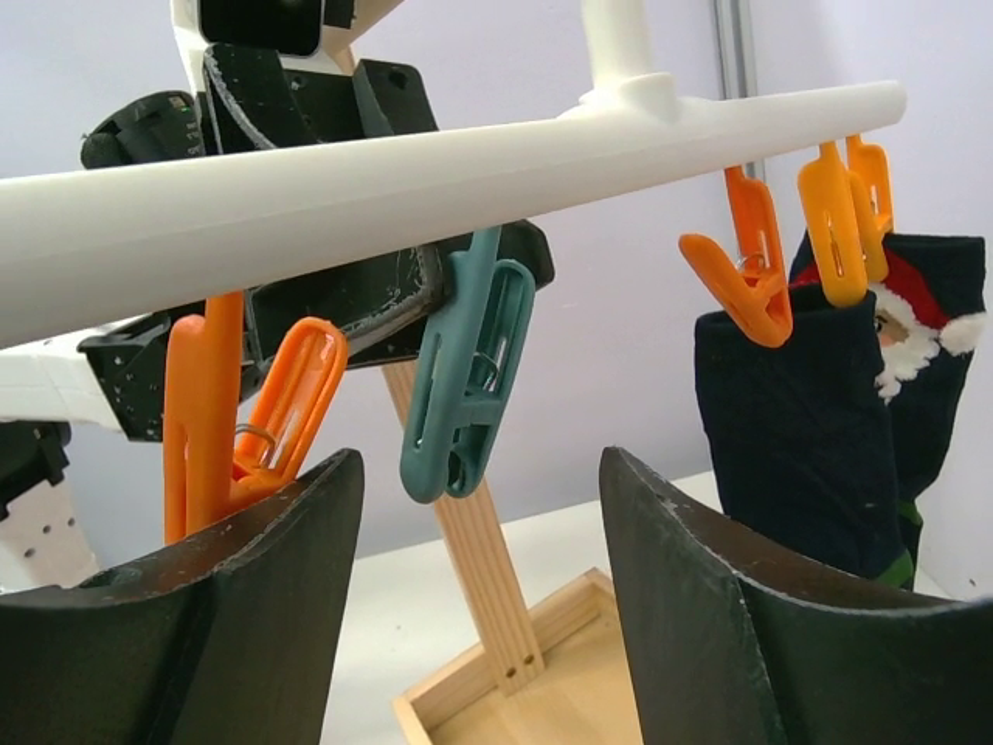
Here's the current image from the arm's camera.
Prompt: If a card slides sideways across the lens and the free orange plastic clip seen at (214,477) is still visible after the teal clip seen at (474,337) is hidden, which side did the card come from, left or right?
Response: right

Prompt: Which direction, left or right, would you tug the free orange plastic clip seen at (214,477) to get it nearer the middle of the image?
Response: right

Prompt: If paint floods the photo upward from the bottom, does the free orange plastic clip seen at (214,477) stay clear of it longer than the teal clip seen at (474,337)?
Response: no

